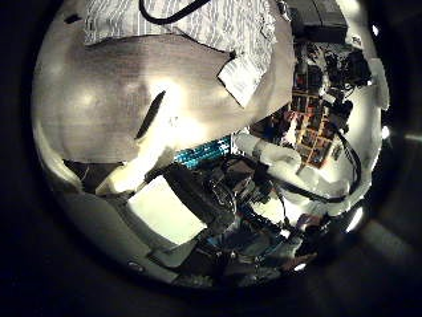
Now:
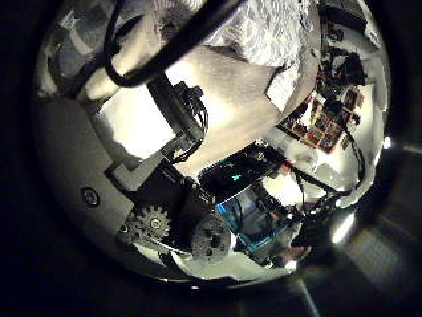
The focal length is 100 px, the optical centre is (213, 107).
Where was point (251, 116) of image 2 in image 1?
[209, 103]
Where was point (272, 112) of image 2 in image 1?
[236, 107]
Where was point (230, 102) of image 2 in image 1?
[184, 82]
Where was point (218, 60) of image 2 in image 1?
[175, 48]
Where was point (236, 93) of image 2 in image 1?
[191, 76]
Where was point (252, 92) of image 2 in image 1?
[207, 79]
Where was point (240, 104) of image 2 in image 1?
[195, 87]
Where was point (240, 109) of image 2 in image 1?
[196, 92]
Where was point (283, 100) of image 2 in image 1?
[246, 96]
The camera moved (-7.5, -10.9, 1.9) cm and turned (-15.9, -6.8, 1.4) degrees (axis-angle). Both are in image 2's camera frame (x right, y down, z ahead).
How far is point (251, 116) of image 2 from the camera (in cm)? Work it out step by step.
Same point in image 1: (209, 103)
Lens distortion: small
With the camera's turn undone = (209, 103) rotated by (15.9, 6.8, -1.4) degrees = (221, 74)
Disparity in y = 74 - 116 = -42 px
Pixels from centre = 74 - 107 = -33 px
Depth = (focal length · move down - pixels from centre · move ahead) / disparity = (100 · (-10.9) - (-33) · 1.9) / (-42) = (-1090 - (-62.7)) / (-42) = -1027.3 / (-42) = 24.5 cm
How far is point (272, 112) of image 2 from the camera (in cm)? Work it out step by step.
Same point in image 1: (236, 107)
Lens distortion: too large to triangulate
Depth by eye ≈ 29.8 cm
